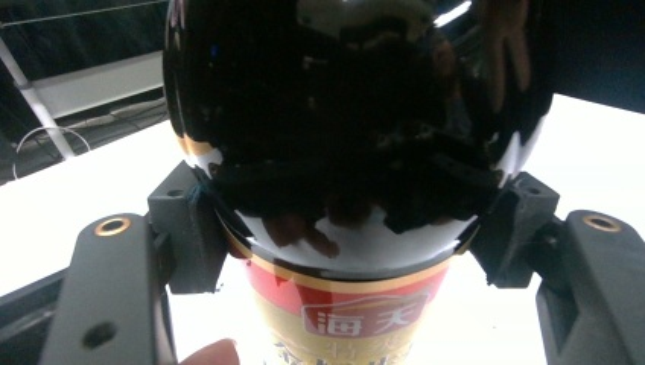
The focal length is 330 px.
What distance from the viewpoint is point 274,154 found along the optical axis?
0.199ft

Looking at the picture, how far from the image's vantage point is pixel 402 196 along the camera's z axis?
0.064 metres

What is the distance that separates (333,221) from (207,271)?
0.042 m

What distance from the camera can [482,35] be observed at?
0.174 feet

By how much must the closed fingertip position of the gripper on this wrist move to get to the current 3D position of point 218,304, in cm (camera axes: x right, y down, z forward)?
(-8.3, 9.6, 13.9)

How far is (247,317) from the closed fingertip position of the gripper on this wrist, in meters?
0.184

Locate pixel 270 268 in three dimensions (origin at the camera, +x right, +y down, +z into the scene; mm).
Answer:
(-13, 21, 82)

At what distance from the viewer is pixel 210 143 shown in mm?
64

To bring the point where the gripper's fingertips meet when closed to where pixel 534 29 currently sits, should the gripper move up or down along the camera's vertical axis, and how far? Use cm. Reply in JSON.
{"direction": "up", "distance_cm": 2.2}

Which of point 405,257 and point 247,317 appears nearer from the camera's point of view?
point 405,257

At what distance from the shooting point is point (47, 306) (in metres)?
0.068

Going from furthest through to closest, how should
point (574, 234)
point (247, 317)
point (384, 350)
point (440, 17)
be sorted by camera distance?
point (247, 317), point (384, 350), point (574, 234), point (440, 17)

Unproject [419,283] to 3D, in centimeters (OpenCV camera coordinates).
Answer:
(2.4, 2.5, 8.3)

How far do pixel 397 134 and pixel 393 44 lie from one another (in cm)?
1.5

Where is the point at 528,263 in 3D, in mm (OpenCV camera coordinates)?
(55, 22, 88)

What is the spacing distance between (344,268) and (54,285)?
0.202ft

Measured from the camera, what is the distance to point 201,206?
84mm

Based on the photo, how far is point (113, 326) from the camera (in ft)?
0.170

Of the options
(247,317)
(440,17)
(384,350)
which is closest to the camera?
(440,17)

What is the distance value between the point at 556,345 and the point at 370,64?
7.3 centimetres

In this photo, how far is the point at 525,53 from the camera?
0.057 m

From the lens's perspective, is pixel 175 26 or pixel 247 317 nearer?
pixel 175 26

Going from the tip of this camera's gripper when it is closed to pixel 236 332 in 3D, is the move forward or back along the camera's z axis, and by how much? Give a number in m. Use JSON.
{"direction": "forward", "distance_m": 0.123}

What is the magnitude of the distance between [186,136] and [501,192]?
68 mm

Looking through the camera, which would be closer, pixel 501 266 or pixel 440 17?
pixel 440 17

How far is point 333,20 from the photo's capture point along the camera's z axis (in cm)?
5.0

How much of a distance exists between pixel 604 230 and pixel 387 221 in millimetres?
50
